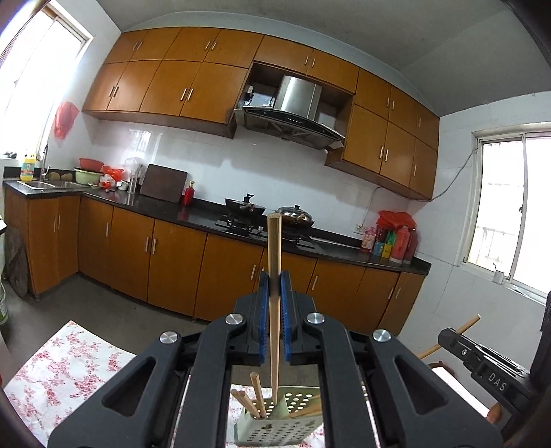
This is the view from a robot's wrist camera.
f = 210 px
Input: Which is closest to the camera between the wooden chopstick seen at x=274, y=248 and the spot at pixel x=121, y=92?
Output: the wooden chopstick seen at x=274, y=248
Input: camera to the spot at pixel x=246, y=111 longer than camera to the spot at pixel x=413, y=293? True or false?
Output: false
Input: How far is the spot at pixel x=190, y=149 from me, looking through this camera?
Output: 173 cm
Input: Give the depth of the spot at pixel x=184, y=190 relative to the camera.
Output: 176 cm
